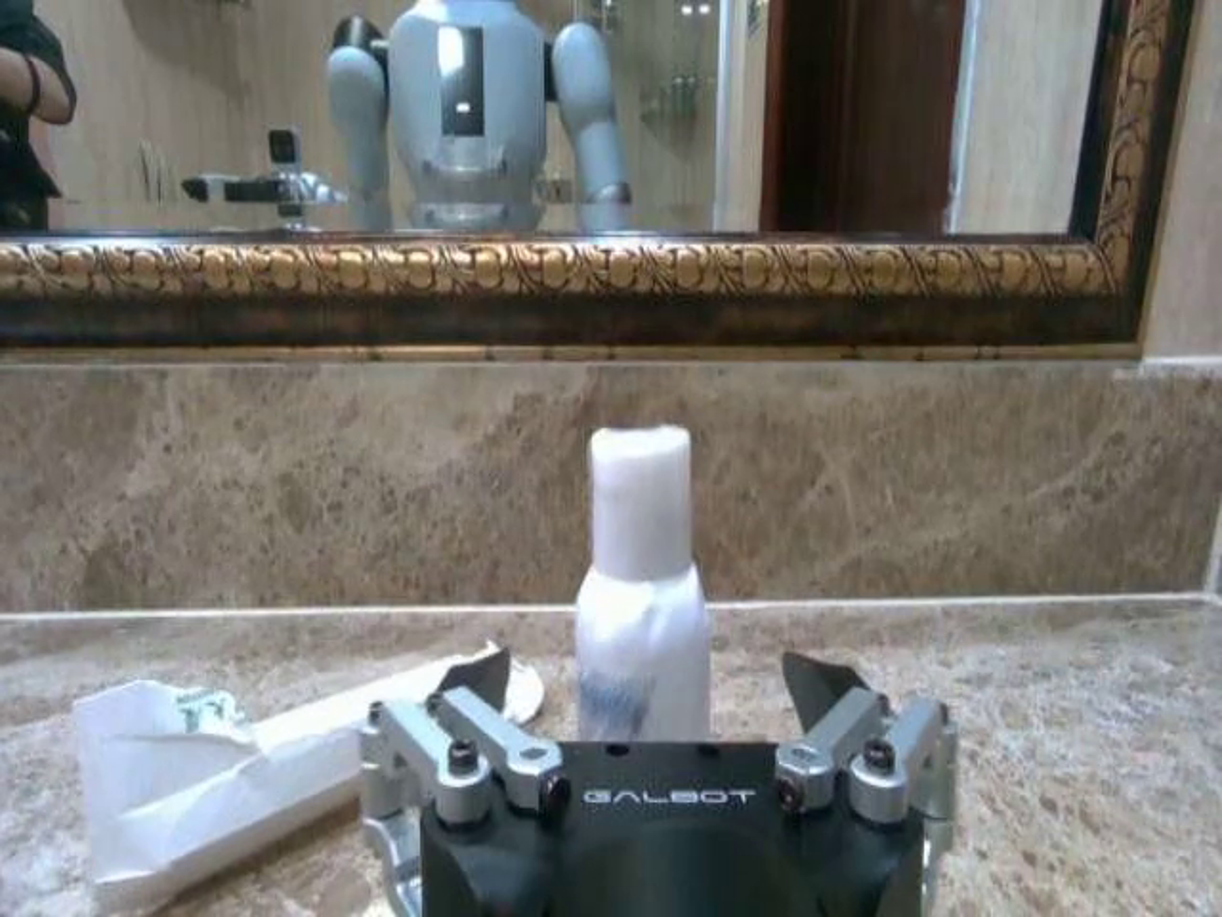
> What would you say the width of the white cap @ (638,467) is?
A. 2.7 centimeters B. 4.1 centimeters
A. 2.7 centimeters
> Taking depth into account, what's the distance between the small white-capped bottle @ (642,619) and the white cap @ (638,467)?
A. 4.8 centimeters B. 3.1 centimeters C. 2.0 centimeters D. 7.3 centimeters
B. 3.1 centimeters
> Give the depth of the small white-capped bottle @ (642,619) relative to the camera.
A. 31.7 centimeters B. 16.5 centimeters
B. 16.5 centimeters
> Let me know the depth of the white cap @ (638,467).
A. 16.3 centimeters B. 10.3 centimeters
A. 16.3 centimeters
